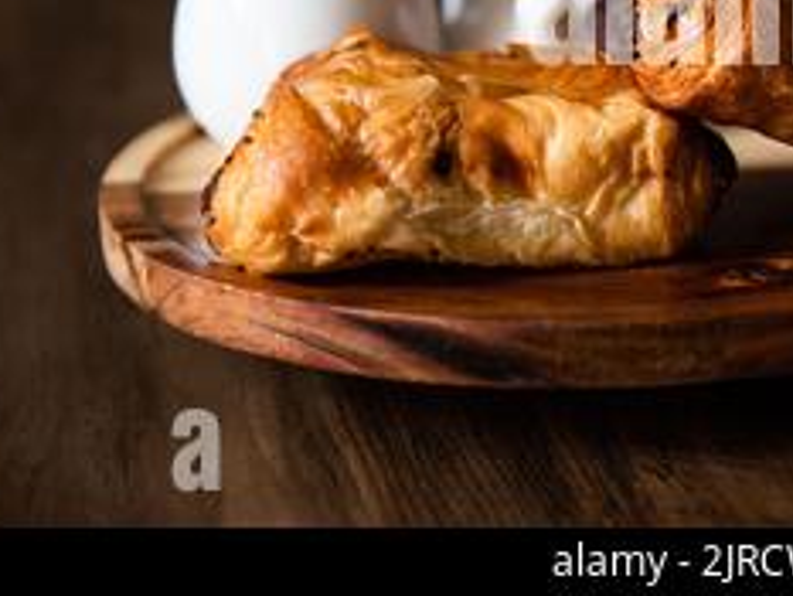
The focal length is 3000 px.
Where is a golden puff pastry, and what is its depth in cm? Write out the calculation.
Position in the image: (457, 168)
Edge pixels: (212, 182), (730, 161)
Size in the image = √((730 − 212)² + (182 − 161)²) = 518 px
True size ≈ 11.5 cm
Distance from the camera = focal length × true size ÷ size in the image = 3000 × 11.5 ÷ 518 = 66.6 cm
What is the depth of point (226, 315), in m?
0.656
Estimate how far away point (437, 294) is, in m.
0.656
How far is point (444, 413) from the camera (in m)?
0.663
